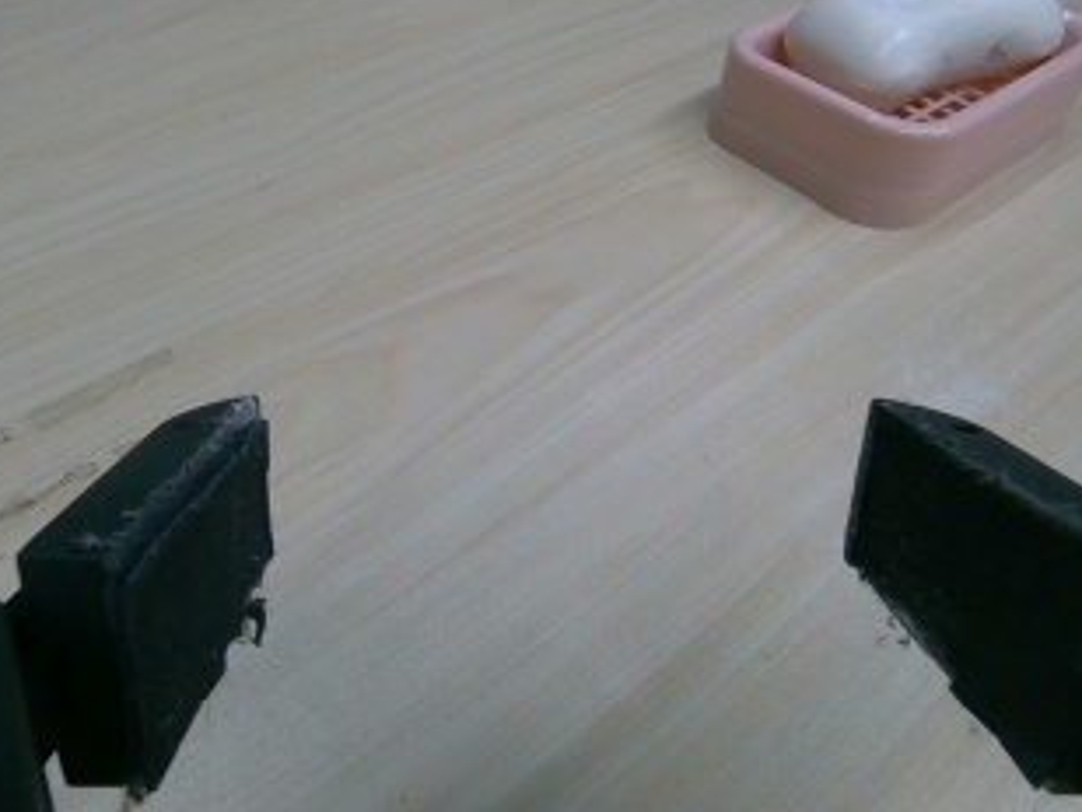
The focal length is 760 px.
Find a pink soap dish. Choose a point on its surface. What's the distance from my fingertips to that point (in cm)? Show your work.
Where the fingertips would meet: pixel (558, 442), depth ≈ 11.4 cm
Pink soap dish: pixel (884, 166), depth ≈ 23.7 cm
Forward = object depth − fingertip depth = 23.7 − 11.4 = 12.3 cm
Right of the fingertips ≈ 11.3 cm
Down from the fingertips ≈ -7.8 cm
Total distance = √(forward² + right² + down²) = √(12.3² + 11.3² + (-7.8)²) = 18.4 cm
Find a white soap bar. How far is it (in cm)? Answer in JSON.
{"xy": [894, 36], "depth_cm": 24.0}
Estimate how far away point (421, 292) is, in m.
0.232
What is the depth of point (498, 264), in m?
0.241
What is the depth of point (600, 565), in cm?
17.6
